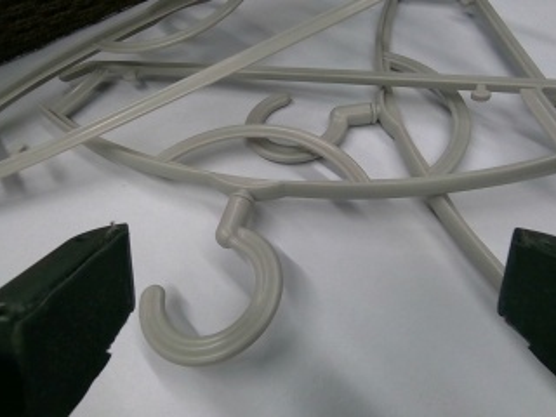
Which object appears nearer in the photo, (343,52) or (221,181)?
(221,181)

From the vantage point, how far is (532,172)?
0.628 feet

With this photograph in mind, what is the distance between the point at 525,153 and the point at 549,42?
125 millimetres

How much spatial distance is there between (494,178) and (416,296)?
7.5 centimetres

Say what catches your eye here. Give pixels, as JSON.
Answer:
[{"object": "hanger hook", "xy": [264, 304]}]

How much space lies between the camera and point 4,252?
0.668ft

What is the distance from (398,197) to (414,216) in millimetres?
14

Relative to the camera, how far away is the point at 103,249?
0.253 feet

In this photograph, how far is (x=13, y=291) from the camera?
0.204 feet

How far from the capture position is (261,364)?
0.526ft

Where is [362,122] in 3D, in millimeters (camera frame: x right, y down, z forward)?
(52, -54, 235)

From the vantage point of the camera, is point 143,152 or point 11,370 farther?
point 143,152

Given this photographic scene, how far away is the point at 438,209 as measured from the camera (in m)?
0.194

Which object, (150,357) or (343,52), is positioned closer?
(150,357)

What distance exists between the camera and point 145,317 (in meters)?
0.172

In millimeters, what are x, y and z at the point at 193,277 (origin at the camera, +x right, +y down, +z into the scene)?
(-42, 34, 187)

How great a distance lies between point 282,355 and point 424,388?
59 mm

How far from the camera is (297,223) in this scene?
20.0 cm
